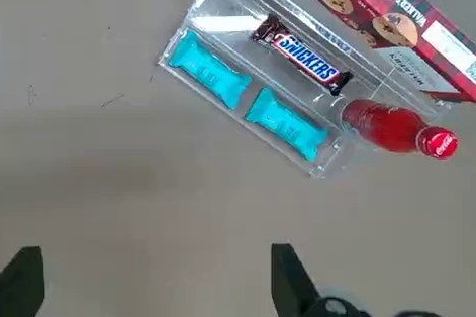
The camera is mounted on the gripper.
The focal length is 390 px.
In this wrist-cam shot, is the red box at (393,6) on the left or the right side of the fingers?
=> right
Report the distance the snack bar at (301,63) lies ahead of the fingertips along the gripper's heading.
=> About 36.9 cm along the axis.
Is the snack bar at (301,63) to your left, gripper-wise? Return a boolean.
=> False
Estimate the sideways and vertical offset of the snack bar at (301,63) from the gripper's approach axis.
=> Move 16.4 cm to the right and 7.4 cm up.
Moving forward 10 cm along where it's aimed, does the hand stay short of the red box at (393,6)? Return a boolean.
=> True
